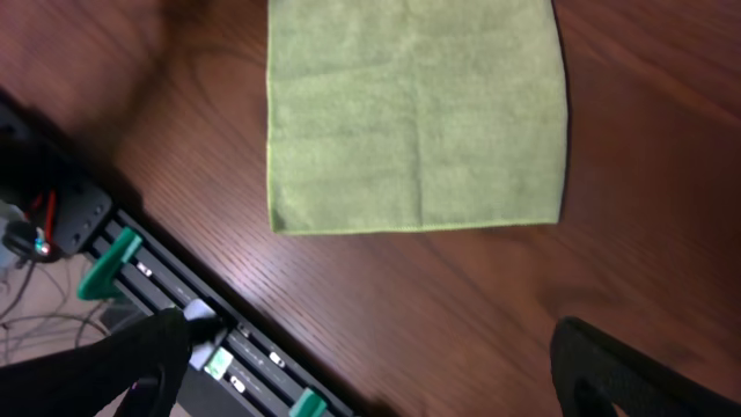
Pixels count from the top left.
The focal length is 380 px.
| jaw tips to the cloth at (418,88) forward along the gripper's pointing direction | 31.3 centimeters. |
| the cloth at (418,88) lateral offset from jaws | 4.8 centimeters to the right. |
